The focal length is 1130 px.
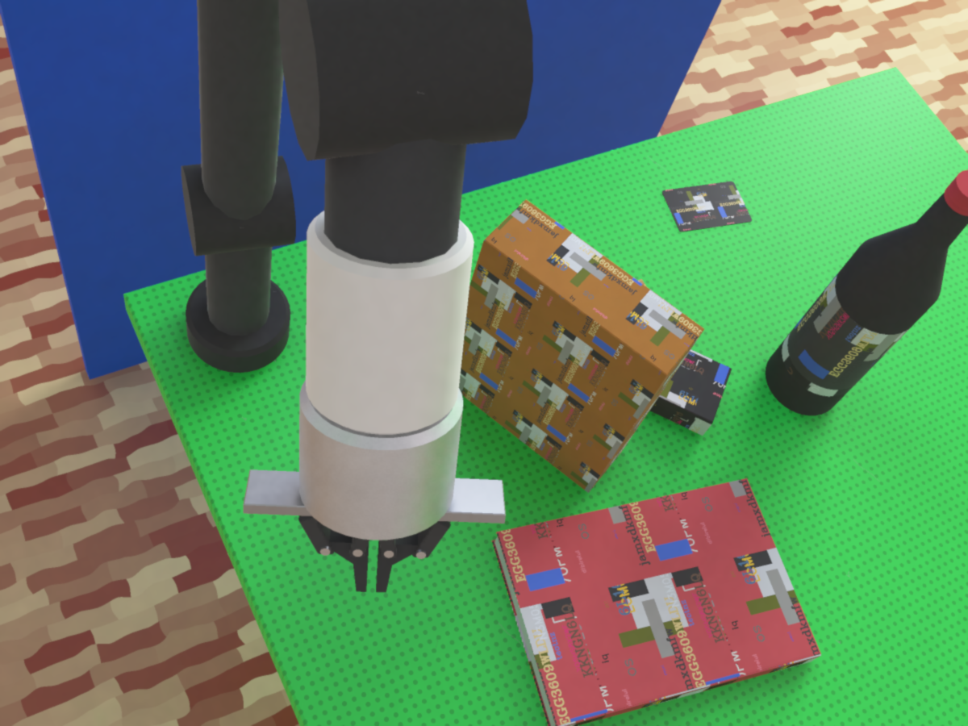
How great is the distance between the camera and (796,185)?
1.217 m

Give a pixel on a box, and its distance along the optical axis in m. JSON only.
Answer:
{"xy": [565, 344], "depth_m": 0.858}

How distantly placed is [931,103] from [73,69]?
1.783 meters

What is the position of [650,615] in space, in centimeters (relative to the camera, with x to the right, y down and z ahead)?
(13.6, 20.6, 91.9)

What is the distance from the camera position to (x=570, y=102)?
163.9 cm

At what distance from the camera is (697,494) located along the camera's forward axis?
982 millimetres

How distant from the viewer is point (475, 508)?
0.511m

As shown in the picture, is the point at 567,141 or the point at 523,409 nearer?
the point at 523,409

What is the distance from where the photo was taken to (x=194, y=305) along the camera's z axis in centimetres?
96.6

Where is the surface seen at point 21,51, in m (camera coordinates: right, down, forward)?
(-0.452, -0.305, 1.102)

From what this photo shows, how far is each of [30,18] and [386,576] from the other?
2.588 feet

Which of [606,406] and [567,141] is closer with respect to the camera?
[606,406]

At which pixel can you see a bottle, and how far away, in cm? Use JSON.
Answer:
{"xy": [867, 307], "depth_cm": 92.5}

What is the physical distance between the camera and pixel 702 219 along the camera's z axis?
116.7cm

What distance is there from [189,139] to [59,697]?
0.726 m

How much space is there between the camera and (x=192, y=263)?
5.043 ft

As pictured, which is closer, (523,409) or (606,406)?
(606,406)

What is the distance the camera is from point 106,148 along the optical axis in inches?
50.02

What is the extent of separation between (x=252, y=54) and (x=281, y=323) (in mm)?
349
